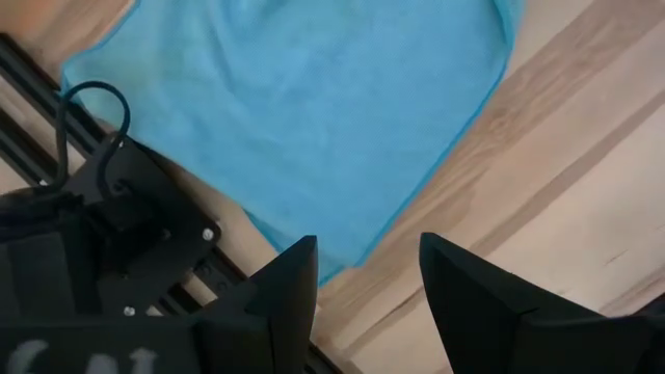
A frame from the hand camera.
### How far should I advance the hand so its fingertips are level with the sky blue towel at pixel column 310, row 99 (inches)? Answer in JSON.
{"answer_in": 7.7}

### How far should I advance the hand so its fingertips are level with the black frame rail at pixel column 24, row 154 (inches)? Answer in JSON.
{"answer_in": 7.4}

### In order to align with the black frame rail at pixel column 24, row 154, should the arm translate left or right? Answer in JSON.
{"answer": "left"}

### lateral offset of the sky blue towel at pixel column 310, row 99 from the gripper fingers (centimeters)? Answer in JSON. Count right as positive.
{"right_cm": -3.2}

